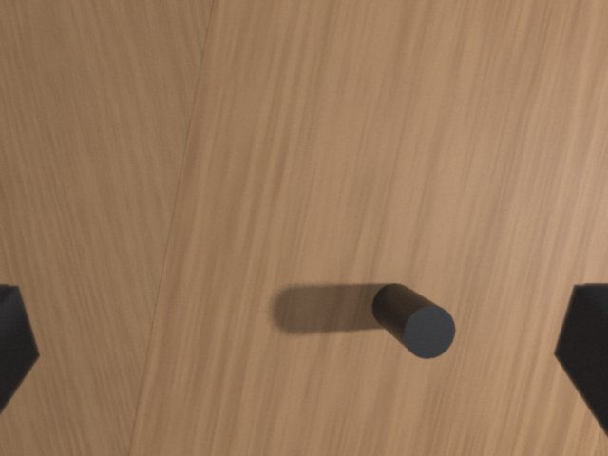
Input: I need to know which of the spot at pixel [488, 320] and the cylinder seen at [413, 320] is farther from the camera.
Output: the spot at pixel [488, 320]
Input: Which one's further back, the spot at pixel [391, 419] or the spot at pixel [47, 349]?
Output: the spot at pixel [391, 419]
Input: Camera distance of the spot at pixel [463, 14]?
Output: 271 millimeters
